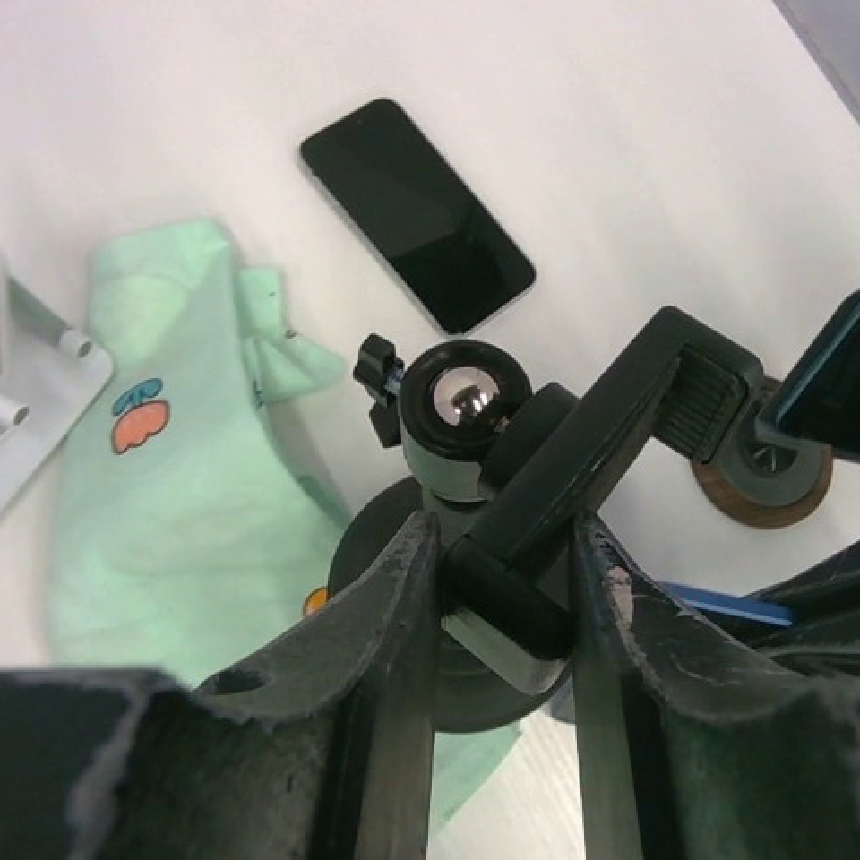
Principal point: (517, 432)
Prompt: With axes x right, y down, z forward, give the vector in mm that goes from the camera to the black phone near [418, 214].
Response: (-57, -127, 448)

